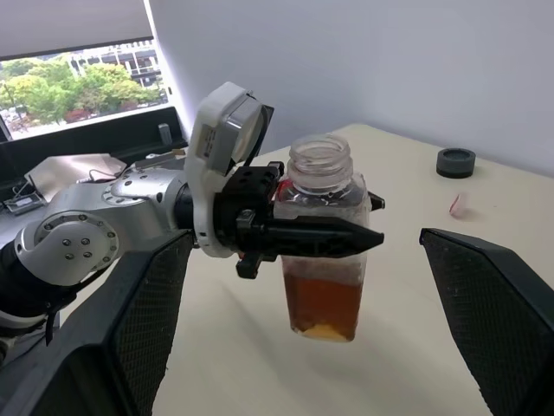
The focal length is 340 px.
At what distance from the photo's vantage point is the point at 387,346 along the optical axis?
0.337 meters

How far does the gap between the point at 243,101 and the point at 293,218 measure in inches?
2.95

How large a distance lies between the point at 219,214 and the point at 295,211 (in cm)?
4.9

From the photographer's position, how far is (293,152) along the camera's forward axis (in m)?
0.198

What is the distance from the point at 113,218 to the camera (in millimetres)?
235

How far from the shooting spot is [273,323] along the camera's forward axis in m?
0.378

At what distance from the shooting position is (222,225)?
0.217 m

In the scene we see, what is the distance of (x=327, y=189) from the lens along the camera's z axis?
0.196 meters

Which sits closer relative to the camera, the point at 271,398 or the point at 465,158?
the point at 271,398

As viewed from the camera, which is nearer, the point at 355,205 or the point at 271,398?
the point at 355,205

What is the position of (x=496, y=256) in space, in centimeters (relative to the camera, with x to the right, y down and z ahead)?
(4.9, 1.0, 7.4)

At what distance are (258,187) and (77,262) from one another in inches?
5.49

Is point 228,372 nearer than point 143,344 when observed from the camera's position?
No

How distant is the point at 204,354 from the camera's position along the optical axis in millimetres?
355

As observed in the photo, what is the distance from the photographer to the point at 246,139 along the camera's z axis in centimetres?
20.3

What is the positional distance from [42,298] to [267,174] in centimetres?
18.6

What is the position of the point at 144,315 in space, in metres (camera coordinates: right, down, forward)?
(-0.026, 0.021, 0.068)
